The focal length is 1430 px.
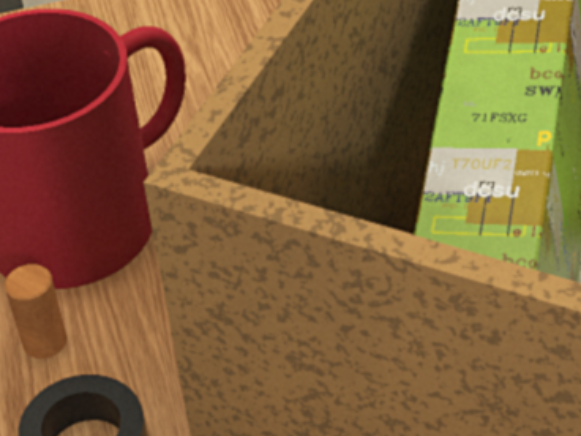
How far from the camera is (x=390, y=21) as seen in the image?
0.489 m

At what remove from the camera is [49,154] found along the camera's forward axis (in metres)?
0.585

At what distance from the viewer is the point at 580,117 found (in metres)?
0.498

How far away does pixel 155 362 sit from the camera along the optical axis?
609 mm

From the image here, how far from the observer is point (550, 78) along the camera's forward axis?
454mm

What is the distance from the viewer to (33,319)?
59.5cm

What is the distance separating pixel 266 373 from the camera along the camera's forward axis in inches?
15.87

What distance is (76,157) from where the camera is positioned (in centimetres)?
59.2

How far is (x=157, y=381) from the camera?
23.70 inches
